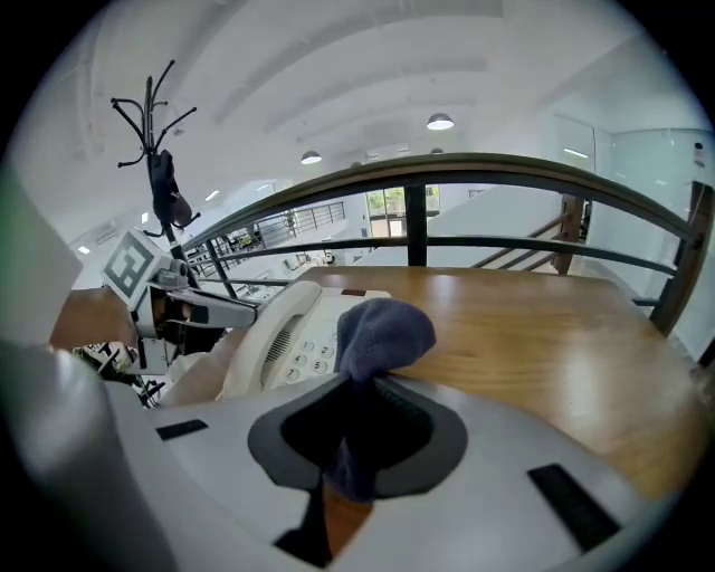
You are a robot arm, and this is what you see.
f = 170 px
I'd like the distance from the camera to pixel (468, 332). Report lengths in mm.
230 millimetres

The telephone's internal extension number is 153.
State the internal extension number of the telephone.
153

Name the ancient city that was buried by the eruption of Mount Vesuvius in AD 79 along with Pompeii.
Herculaneum was buried along with Pompeii.

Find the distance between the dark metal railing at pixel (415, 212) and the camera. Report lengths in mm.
461 millimetres

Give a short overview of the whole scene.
The fisheye view shows a gripper with a dark blue cloth between its jaws, near a white desk telephone on a wooden tabletop. A dark railing runs behind the table, overlooking a bright white room with hanging lights. A black coat stand with something dark hanging on it is on the left, near a black-and-white square marker.

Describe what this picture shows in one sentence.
A gripper holds a dark blue cloth above a wooden surface beside a white telephone, with a railing and a bright indoor space behind.

